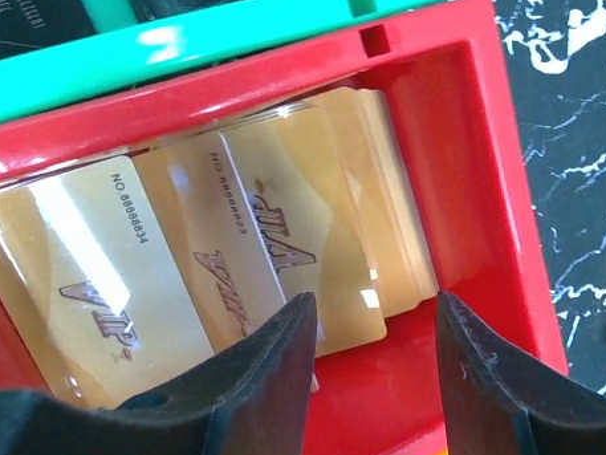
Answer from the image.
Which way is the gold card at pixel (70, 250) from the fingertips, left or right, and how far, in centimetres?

left by 10.0 cm

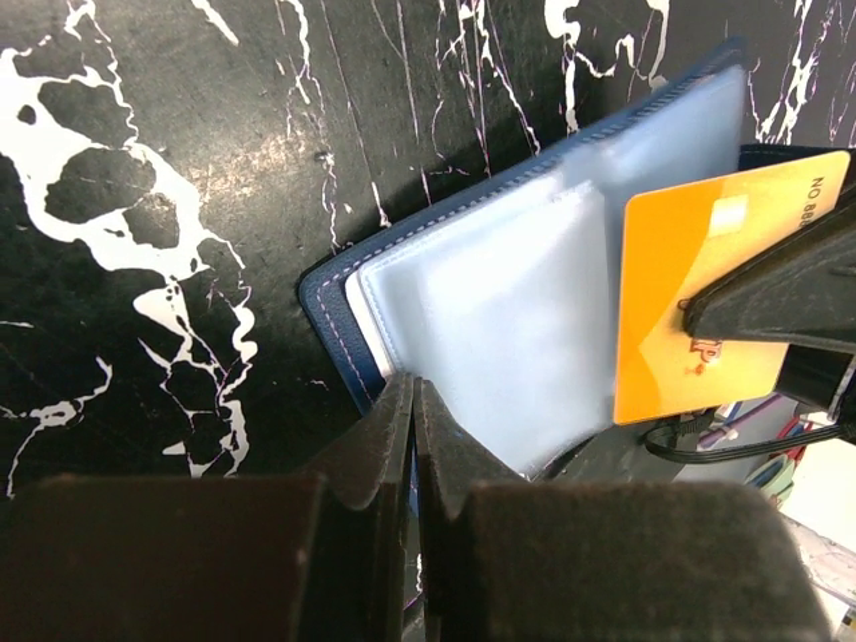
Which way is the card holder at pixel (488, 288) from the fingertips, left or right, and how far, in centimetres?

right by 2.0 cm

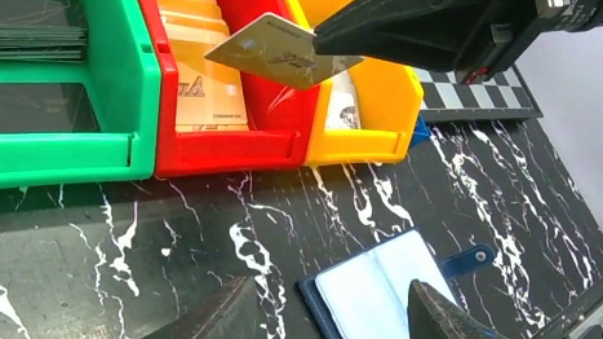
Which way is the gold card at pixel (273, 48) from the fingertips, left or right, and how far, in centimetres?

left by 3.4 cm

